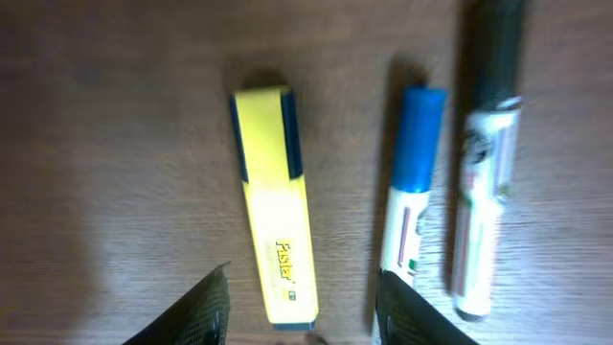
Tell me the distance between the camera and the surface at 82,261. 6.3 inches.
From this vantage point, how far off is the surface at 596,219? 5.4 inches.
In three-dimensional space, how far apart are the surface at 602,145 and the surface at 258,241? 5.8 inches.
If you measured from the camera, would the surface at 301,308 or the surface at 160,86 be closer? The surface at 160,86.
